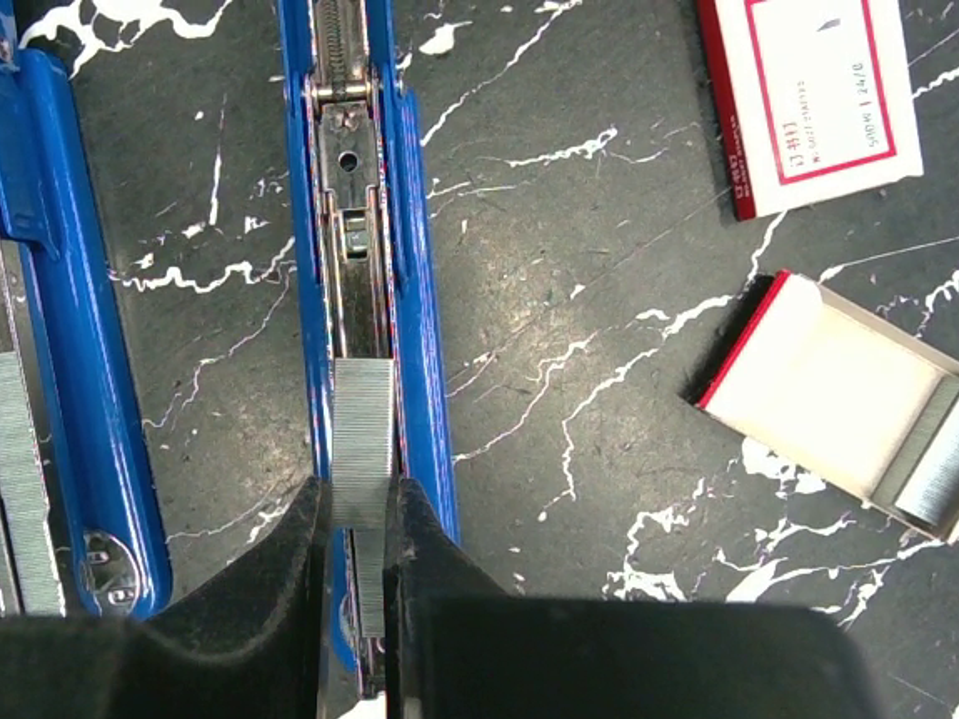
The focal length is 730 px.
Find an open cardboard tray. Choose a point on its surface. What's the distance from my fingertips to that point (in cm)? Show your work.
Where the fingertips would meet: pixel (363, 493), depth ≈ 14.9 cm
Open cardboard tray: pixel (794, 376), depth ≈ 17.9 cm
Ahead = object depth − fingertip depth = 17.9 − 14.9 = 3.0 cm
Right of the fingertips ≈ 10.5 cm
Down from the fingertips ≈ -2.5 cm
Distance = √(ahead² + right² + down²) = √(3.0² + 10.5² + (-2.5)²) = 11.2 cm
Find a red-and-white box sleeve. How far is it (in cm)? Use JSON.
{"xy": [814, 92], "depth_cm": 16.4}
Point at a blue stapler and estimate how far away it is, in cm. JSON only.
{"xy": [69, 336], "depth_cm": 17.8}
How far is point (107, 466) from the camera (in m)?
0.183
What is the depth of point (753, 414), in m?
0.178
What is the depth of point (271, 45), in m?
0.177
